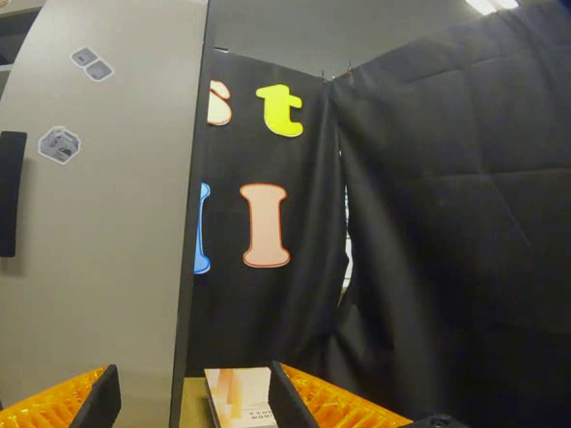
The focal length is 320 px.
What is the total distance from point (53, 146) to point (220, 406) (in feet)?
1.972

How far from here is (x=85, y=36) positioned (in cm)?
29.4

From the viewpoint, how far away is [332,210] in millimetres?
1115

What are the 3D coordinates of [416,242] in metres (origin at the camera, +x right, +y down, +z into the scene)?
(0.389, 0.080, 0.836)

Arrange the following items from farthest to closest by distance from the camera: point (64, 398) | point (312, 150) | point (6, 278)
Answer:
point (312, 150)
point (6, 278)
point (64, 398)

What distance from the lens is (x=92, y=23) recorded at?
29.8 centimetres

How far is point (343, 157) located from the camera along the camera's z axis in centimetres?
115.2

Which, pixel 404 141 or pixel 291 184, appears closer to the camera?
pixel 404 141

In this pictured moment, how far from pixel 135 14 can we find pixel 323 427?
54.2cm

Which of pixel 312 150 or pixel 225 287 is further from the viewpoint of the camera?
pixel 312 150

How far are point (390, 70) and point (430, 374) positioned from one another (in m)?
1.093

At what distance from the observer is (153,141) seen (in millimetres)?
343

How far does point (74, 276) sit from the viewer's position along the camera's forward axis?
293 mm

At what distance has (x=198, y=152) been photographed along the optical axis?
37.3 centimetres

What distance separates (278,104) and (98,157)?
93.4 cm

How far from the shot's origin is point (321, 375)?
978 millimetres

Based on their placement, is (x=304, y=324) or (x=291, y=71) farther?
(x=291, y=71)

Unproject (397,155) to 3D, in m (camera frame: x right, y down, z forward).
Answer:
(0.370, -0.213, 0.930)

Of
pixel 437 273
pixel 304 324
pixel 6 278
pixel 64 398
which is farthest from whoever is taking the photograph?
pixel 304 324

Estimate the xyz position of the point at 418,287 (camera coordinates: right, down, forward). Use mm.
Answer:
(395, 218, 801)

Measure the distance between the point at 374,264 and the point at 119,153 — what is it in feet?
2.777

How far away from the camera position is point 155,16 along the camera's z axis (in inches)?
13.61

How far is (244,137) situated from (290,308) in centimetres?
66.6
